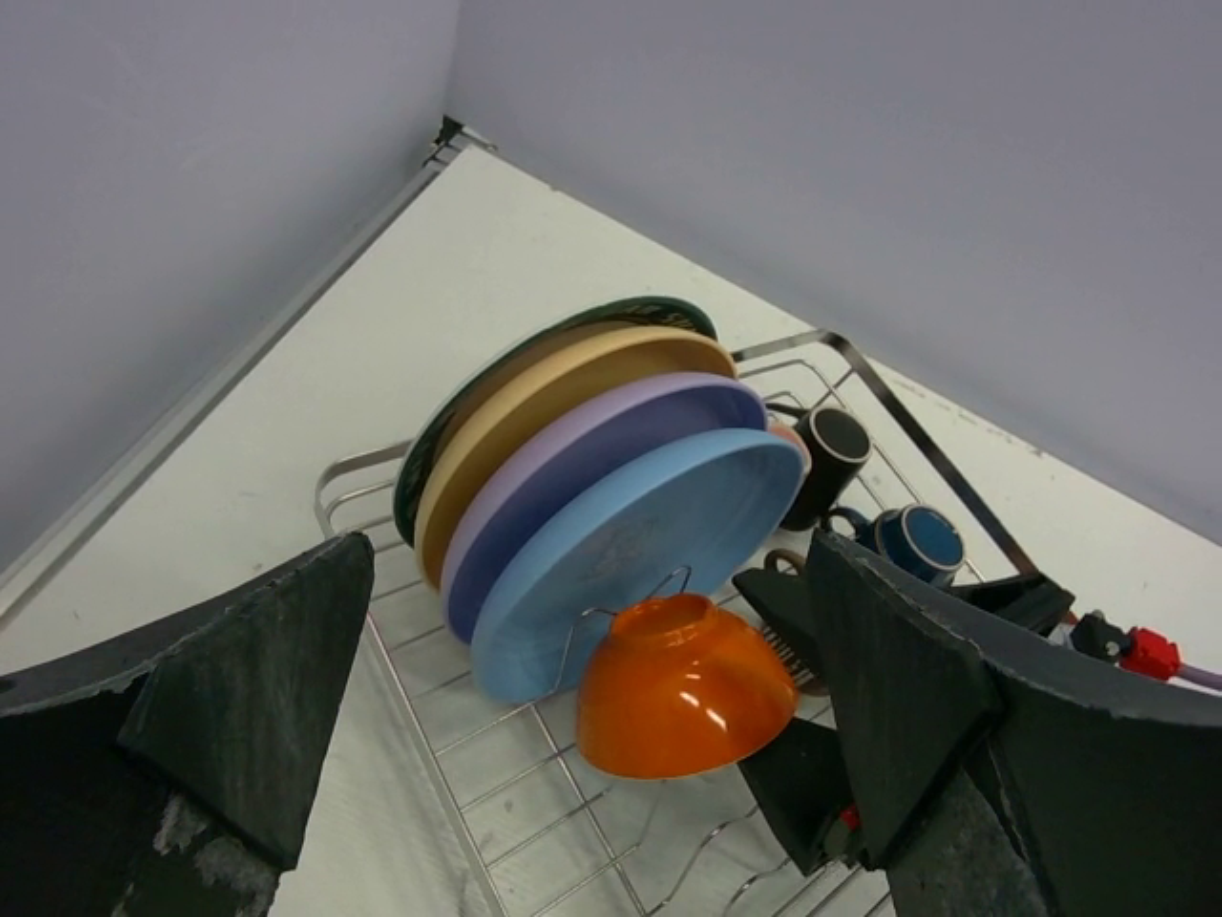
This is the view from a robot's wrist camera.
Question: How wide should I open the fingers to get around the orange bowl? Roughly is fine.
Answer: approximately 10 centimetres

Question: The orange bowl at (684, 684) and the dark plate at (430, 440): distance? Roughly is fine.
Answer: approximately 16 centimetres

